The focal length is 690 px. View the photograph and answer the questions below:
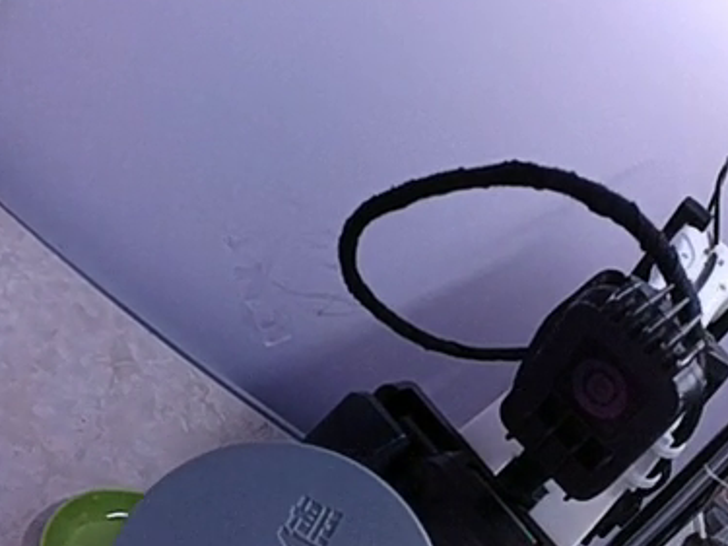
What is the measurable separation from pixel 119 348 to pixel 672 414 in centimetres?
59.8

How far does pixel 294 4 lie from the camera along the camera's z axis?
0.658 m

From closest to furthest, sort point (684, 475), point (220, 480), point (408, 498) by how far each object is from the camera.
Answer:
1. point (220, 480)
2. point (408, 498)
3. point (684, 475)

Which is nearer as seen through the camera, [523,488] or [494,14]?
[523,488]

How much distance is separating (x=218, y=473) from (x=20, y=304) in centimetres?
59.5

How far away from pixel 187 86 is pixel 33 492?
44.7 centimetres

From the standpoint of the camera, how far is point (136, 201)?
0.758m

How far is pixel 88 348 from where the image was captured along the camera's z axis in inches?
24.33

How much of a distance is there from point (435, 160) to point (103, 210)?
39.4cm

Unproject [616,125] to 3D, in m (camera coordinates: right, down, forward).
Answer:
(0.244, -0.142, 0.623)

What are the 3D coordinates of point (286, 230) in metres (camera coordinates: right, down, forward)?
(-0.083, -0.045, 0.728)

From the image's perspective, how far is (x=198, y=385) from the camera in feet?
2.218

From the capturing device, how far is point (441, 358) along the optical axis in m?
0.730

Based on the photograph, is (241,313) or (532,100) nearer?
(532,100)

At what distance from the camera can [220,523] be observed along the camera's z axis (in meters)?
0.093

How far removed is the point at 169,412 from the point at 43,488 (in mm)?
171

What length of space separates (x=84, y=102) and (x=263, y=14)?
0.243 m

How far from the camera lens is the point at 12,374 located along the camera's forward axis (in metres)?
0.531

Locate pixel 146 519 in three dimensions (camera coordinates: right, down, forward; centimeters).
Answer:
(-3.2, 3.6, 9.4)

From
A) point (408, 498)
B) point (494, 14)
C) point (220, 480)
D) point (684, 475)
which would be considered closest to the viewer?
point (220, 480)

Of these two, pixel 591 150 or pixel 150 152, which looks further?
pixel 150 152

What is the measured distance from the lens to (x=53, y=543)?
1.352 feet

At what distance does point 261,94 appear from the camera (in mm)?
692
